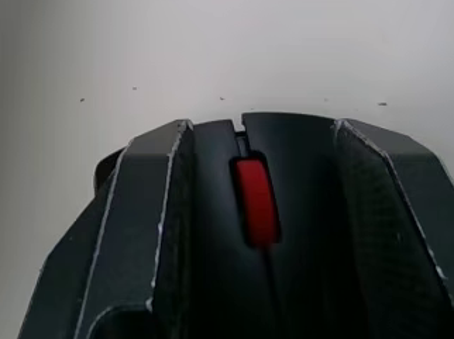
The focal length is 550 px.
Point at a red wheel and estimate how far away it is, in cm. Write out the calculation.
Position in the image: (251, 197)
Edges: (249, 160), (266, 247)
Apparent size = sqrt((266 - 249)**2 + (247 - 160)**2) = 89 px
Real size ~ 1.5 cm
Depth = focal length * real size / apparent size = 550 * 1.5 / 89 = 9.3 cm
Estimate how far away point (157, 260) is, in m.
0.062
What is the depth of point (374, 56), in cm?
12.4
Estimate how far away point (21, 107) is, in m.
0.116
